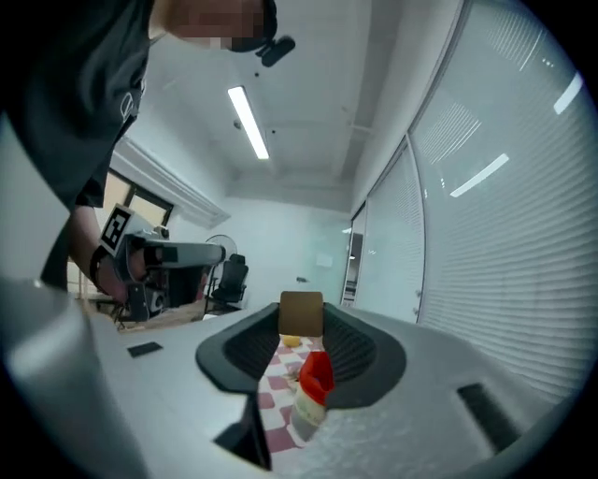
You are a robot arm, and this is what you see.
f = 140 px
How far from the camera would you say the black office chair at 232,275 is?
approximately 2.61 metres

What's the range from the camera to the point at 268,210?
approximately 3.06 metres

Is the distance from the camera to the point at 416,158 greater than the distance to the point at 226,210? Reply YES or NO.
NO

Check whether the point at 225,238 lies at a greater depth than the point at 246,197. Reply YES or NO.
NO

The point at 203,302 is how far from the camera?
approximately 2.47 metres

depth from camera for the point at 323,272
approximately 2.55 metres

